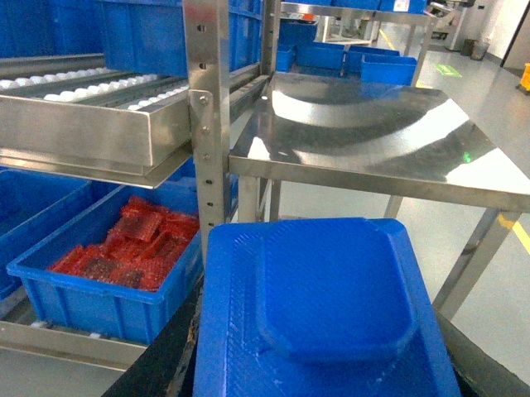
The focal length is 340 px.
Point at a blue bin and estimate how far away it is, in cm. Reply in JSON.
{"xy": [317, 309], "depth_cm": 6.2}
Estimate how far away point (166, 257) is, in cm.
90.3
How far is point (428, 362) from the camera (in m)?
0.061
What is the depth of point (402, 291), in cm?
6.5
